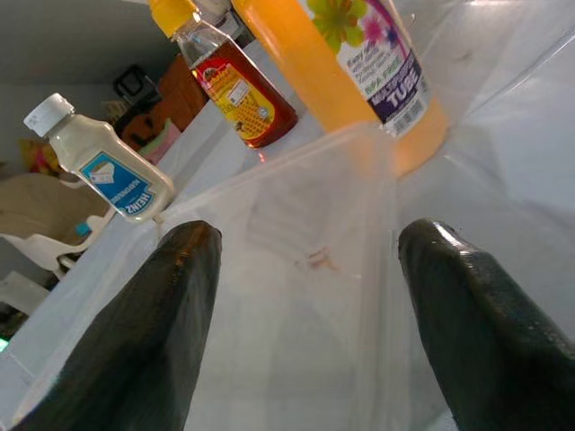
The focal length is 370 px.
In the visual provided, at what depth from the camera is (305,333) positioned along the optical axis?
145 millimetres

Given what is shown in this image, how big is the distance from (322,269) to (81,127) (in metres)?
0.28

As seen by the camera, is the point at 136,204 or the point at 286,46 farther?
the point at 136,204

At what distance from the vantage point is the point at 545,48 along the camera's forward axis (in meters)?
0.17

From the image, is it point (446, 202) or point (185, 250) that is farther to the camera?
point (446, 202)

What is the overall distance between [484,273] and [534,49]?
6.47 inches

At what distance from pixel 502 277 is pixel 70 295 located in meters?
0.43

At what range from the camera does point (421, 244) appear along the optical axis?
8.8cm

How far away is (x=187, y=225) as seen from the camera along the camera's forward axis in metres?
0.10

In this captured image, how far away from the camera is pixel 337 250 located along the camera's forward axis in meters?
0.17

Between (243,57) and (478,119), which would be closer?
(478,119)

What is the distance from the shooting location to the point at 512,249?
0.375 feet

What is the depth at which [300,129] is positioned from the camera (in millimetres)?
298

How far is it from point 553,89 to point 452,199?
0.211 ft

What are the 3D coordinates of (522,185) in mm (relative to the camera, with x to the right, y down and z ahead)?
(84, -9, 129)

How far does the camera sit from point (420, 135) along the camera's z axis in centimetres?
16.7

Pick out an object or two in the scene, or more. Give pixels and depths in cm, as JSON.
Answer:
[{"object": "white bottle", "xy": [104, 162], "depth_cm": 34.9}]

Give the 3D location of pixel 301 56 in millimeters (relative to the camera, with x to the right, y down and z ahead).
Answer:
(6, -65, 153)
